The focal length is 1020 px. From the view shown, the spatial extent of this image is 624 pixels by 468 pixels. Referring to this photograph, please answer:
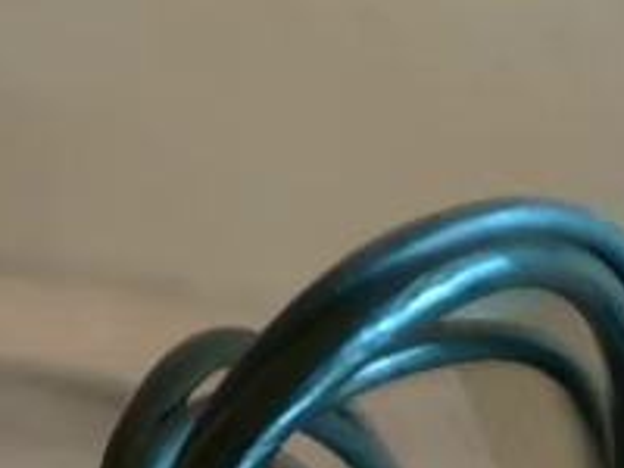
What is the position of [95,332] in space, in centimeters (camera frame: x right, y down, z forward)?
(-11.9, 5.3, 54.2)

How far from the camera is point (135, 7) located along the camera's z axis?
0.346m

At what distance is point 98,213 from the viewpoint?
0.487 metres

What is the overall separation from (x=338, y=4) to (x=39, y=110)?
0.400 ft

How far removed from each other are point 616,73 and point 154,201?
0.249 meters

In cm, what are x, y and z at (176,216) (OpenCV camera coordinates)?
(-7.3, -0.9, 52.8)

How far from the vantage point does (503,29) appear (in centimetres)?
46.3

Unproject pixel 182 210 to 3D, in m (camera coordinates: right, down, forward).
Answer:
(-0.069, -0.012, 0.526)

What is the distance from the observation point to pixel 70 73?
367mm

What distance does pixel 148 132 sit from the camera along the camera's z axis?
432 millimetres

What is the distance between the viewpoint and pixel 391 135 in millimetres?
533

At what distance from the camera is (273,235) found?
0.607 m

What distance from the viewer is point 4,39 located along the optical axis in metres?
0.331

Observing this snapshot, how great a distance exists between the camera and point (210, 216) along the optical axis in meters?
0.545
